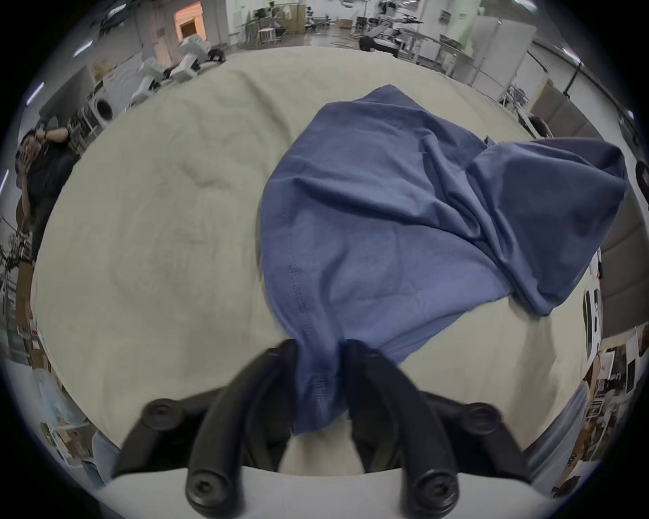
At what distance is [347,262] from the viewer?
12.7cm

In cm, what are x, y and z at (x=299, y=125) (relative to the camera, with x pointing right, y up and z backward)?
(-2.3, 12.8, -15.2)

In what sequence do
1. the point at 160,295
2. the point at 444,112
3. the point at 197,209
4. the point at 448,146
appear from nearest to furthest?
1. the point at 160,295
2. the point at 197,209
3. the point at 448,146
4. the point at 444,112

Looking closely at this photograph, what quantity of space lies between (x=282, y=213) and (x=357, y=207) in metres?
0.055

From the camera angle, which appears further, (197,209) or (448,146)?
(448,146)

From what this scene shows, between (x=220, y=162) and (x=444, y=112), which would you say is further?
(x=444, y=112)

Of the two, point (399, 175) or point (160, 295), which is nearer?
point (160, 295)

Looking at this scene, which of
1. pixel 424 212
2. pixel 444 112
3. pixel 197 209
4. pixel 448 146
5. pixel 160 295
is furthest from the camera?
pixel 444 112

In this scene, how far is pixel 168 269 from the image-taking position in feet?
0.336

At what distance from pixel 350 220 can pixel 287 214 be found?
0.148 feet

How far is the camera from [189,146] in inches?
5.51

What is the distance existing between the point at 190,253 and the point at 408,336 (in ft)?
0.548

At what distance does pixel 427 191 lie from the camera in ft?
0.489

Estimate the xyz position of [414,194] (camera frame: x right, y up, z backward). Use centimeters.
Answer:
(7.4, 5.4, -14.1)

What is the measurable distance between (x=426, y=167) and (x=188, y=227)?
0.706 ft

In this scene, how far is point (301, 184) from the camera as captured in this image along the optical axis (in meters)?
0.129

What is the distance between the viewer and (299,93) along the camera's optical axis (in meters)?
0.183

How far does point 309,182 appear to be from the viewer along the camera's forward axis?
0.422 ft

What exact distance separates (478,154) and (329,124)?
0.188 metres

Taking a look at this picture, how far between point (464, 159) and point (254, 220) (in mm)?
235

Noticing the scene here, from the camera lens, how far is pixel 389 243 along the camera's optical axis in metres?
0.135

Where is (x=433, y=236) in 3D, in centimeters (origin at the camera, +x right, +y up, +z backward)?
(9.0, 2.0, -14.2)

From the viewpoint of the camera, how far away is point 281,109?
0.163 m
